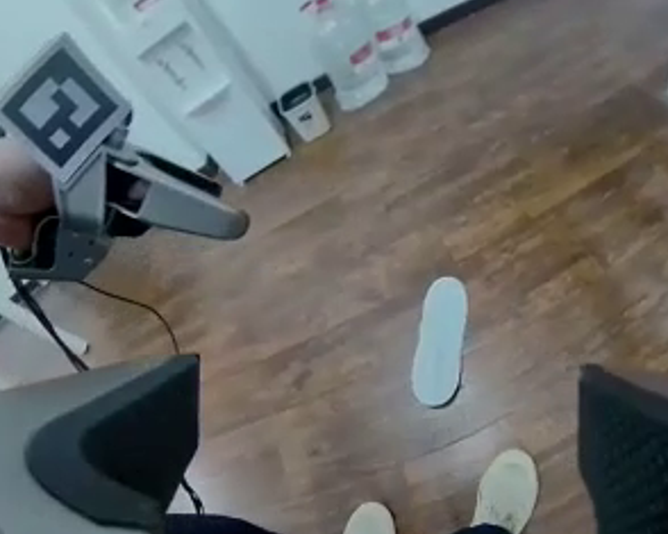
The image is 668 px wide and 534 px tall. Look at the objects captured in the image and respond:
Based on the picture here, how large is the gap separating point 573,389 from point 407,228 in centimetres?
65.8

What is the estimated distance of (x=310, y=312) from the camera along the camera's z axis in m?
1.100

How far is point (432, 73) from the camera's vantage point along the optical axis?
1458 mm

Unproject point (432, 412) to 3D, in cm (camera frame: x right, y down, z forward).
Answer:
(22.5, 35.2, 78.5)

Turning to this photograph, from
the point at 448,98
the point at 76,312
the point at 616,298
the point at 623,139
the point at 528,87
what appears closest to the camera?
the point at 616,298

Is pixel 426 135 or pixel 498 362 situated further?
pixel 426 135

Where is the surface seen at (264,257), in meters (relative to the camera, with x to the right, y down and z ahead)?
(-0.268, -0.032, 1.333)

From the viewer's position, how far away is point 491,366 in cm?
76.4

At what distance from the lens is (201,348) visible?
4.096 feet

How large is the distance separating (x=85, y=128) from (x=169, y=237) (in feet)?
5.774

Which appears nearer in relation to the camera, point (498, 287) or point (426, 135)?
point (498, 287)

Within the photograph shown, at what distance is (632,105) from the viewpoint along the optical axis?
2.738ft

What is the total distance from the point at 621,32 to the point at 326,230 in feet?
5.301

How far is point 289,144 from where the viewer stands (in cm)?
169.1

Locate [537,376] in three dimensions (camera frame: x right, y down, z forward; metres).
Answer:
(0.451, 0.265, 0.701)

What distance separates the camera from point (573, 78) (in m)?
1.018

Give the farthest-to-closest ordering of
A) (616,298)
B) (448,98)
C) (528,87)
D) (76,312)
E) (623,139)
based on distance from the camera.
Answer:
1. (76,312)
2. (448,98)
3. (528,87)
4. (623,139)
5. (616,298)

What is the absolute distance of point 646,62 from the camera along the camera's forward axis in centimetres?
86.7

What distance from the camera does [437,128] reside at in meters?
1.243

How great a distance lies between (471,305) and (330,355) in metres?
0.417

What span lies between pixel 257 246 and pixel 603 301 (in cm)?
118.9

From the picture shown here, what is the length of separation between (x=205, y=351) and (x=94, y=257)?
3.558 feet
